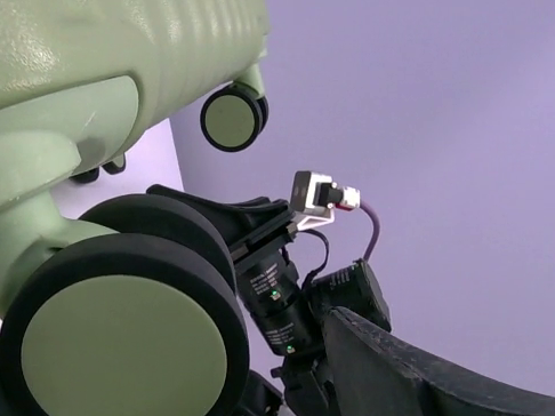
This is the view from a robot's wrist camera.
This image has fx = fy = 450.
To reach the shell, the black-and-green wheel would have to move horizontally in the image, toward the left.
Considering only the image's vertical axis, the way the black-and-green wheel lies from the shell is down.
